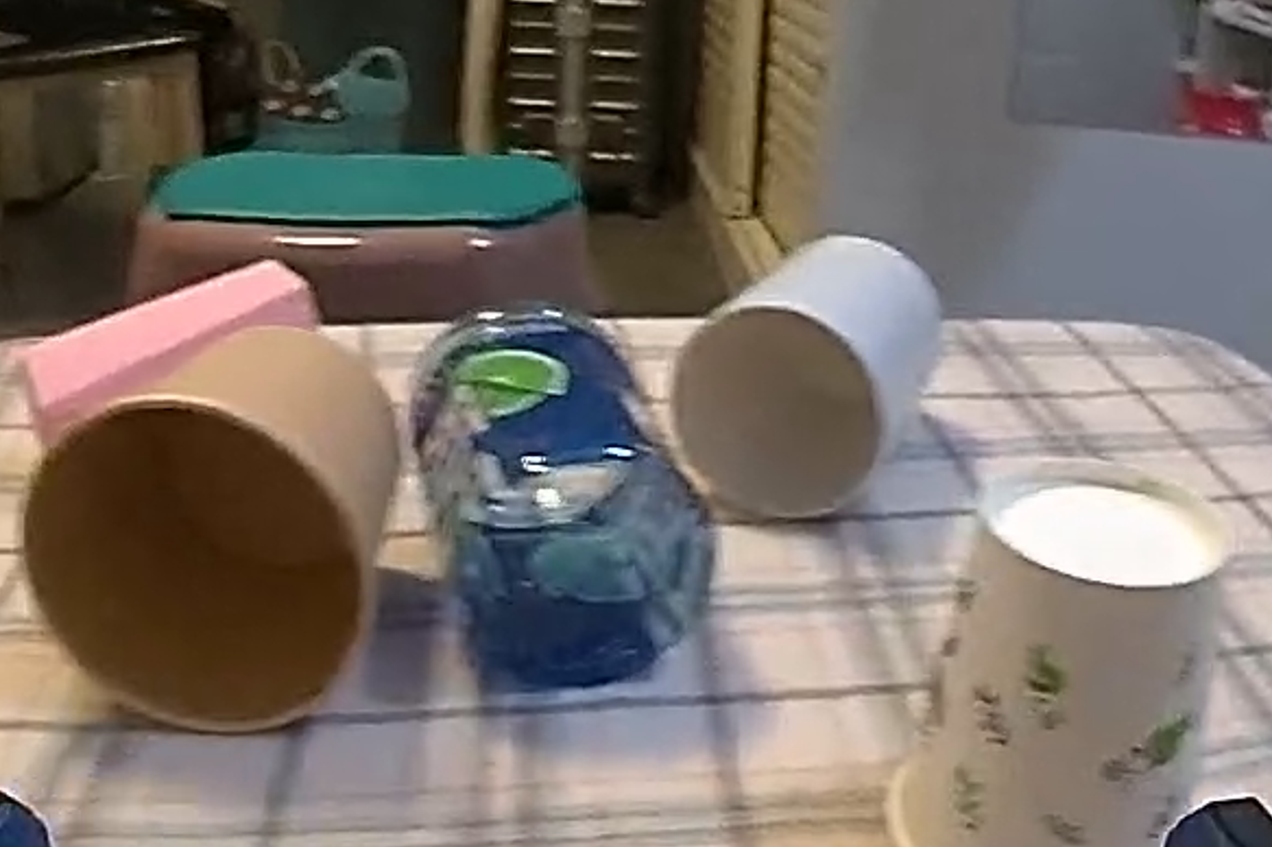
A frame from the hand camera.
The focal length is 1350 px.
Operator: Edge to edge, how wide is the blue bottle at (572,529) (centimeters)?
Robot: 6.0 centimeters
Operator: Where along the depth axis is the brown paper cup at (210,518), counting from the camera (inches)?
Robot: 15.0 inches
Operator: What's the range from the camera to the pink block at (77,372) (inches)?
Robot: 16.1 inches
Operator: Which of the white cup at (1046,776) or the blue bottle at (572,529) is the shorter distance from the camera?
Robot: the white cup
